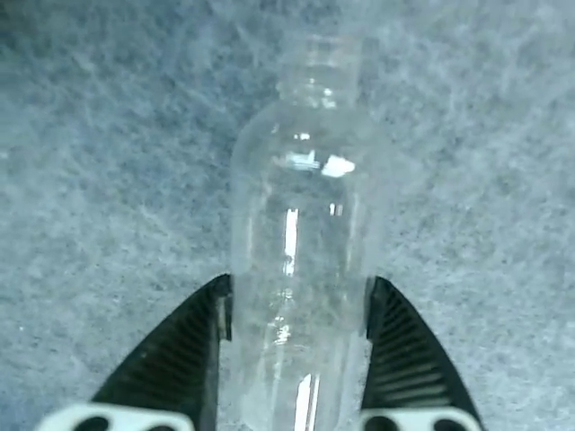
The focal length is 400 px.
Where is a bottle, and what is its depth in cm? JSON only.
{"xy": [302, 172], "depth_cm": 11.5}
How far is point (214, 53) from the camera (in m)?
0.110
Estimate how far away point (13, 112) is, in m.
0.120
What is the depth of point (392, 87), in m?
0.111
